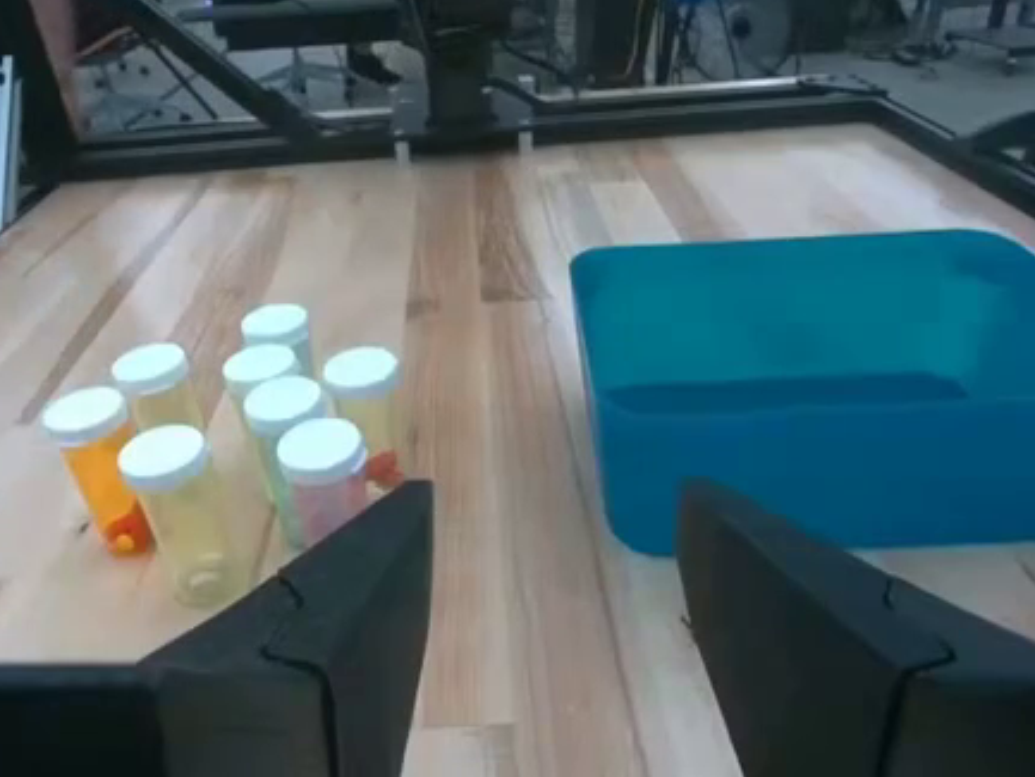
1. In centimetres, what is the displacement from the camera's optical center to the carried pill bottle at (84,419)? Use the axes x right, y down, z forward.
(-13.6, 1.5, 26.2)
